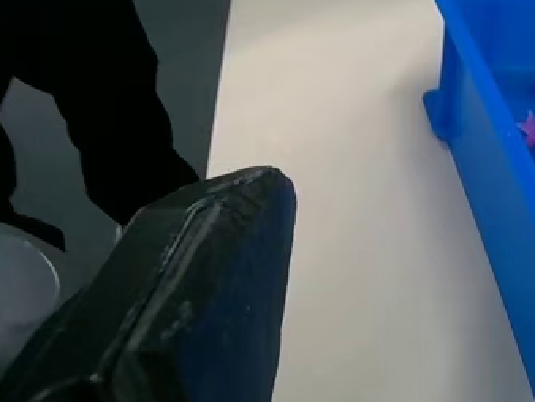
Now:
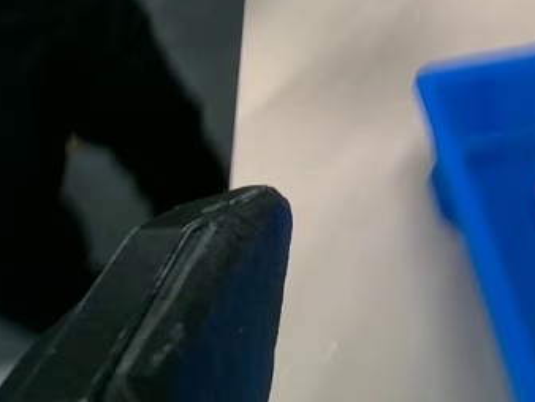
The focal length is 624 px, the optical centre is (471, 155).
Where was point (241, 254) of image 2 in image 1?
on the gripper
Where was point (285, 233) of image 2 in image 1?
on the gripper
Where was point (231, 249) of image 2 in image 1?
on the gripper
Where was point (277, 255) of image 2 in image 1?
on the gripper
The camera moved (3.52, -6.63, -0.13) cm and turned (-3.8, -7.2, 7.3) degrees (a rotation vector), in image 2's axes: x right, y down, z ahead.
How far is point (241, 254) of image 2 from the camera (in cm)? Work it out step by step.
In image 1: it moves with the camera, so can't triangulate
Depth ≈ 7.3 cm
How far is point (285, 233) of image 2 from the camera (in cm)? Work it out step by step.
In image 1: it moves with the camera, so can't triangulate
Depth ≈ 9.4 cm
